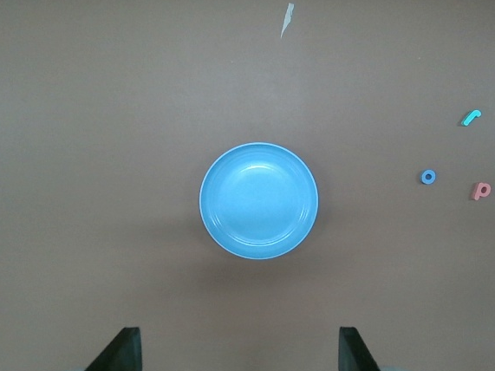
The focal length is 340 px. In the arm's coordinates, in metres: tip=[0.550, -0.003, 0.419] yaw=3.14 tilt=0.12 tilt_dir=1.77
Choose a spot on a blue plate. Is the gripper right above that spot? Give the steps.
Blue plate: at (259, 200)
Spot straight below the gripper: (249, 194)
Error right in the picture ≈ 0.016 m
Error up in the picture ≈ -0.011 m
Picture right, in the arm's axes = (cos(yaw), sin(yaw)) = (cos(3.14), sin(3.14)) = (-1.000, 0.002)
Picture up, in the arm's axes = (-sin(yaw), cos(yaw)) = (-0.002, -1.000)
Move = error right × picture right + error up × picture up = 0.016 × (-1.000, 0.002) + (-0.011) × (-0.002, -1.000) = (-0.016, 0.011) m
Target = tip + move = (0.550, -0.003) + (-0.016, 0.011) = (0.534, 0.008) m
Distance to move = √((-0.016)² + 0.011²) = 0.019 m
Lined up (within 0.02 m)? 0.019 < 0.02, so yes
